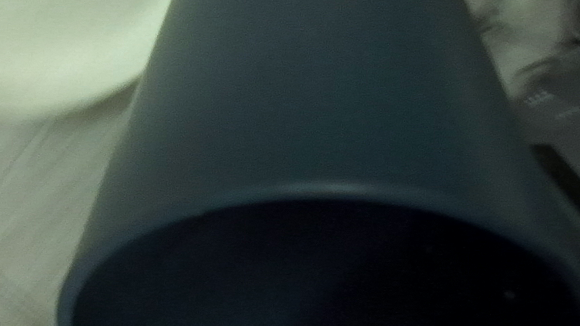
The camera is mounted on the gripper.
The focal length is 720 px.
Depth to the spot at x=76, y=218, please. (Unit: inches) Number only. 16.6
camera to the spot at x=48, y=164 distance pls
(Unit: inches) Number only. 15.2
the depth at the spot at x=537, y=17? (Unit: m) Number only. 0.807
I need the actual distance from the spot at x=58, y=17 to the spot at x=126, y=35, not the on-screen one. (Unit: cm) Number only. 4.0
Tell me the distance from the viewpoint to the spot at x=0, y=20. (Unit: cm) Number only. 32.4
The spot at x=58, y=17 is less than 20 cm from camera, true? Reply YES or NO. NO
